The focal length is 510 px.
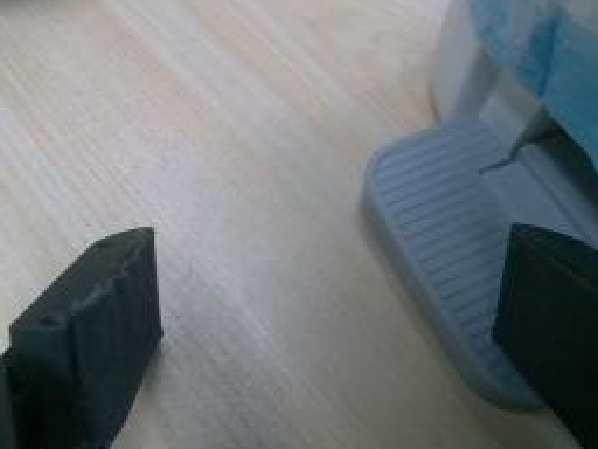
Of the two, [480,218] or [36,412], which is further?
[480,218]

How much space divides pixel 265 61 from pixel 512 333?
11.1cm

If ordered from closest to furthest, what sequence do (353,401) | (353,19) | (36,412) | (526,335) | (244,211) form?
(36,412) < (526,335) < (353,401) < (244,211) < (353,19)

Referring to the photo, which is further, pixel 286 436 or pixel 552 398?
pixel 286 436

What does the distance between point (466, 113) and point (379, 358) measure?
69 mm

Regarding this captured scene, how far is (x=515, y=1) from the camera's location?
9.9cm

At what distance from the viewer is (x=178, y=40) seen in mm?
160

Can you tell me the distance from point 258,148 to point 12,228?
0.064m

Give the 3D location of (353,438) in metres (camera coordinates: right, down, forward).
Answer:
(0.011, 0.043, 0.102)

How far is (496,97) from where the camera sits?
0.127 m

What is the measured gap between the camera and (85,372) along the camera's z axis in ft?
0.203

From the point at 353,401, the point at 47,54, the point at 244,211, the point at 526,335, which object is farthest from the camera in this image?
the point at 47,54

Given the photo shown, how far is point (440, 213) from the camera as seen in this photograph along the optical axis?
0.394 ft

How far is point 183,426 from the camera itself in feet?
0.324

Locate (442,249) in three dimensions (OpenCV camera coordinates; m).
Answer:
(0.032, 0.006, 0.116)

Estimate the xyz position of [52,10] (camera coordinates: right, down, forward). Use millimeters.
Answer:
(-80, -69, 160)

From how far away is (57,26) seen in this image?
0.511 feet

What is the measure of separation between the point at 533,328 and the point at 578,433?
1.6cm

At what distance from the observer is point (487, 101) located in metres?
0.130

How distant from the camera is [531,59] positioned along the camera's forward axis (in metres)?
0.103

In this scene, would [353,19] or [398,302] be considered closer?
[398,302]

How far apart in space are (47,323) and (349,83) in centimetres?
12.3

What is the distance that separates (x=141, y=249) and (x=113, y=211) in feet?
0.151
